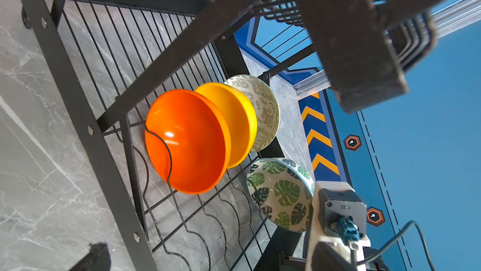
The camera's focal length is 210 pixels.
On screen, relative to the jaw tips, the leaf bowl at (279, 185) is higher.
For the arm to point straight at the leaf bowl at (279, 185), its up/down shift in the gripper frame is 14 cm down.
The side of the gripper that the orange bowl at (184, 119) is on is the left.
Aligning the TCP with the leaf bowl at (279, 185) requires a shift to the right.
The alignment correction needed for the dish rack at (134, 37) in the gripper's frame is 12 cm to the left and 7 cm up.
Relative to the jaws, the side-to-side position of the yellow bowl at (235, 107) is 3 cm to the right.
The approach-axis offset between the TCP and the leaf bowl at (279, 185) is 21 cm.
